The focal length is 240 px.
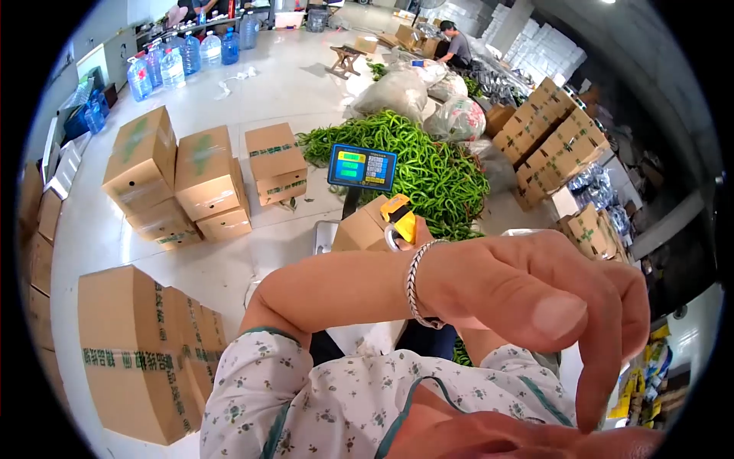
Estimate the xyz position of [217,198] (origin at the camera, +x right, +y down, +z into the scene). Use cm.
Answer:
(-54.9, -11.5, 67.6)

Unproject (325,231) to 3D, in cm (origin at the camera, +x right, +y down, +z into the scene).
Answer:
(-20.1, -0.1, 93.0)

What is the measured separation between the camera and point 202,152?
22.84 inches

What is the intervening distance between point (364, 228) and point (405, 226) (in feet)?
0.420

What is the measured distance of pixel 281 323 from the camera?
0.685 feet

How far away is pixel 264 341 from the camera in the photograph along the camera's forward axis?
0.175 meters

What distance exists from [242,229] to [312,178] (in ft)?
1.484

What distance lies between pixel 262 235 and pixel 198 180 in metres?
0.398

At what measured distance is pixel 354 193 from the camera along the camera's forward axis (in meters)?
0.947

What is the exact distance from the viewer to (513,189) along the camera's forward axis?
1.516 metres

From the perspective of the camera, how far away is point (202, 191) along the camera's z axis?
0.603 m

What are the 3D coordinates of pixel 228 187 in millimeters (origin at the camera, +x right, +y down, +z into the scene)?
(-493, -150, 663)

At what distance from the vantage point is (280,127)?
98.1 centimetres

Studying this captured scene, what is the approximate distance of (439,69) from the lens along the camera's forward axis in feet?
6.264

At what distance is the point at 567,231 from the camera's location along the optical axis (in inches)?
44.68
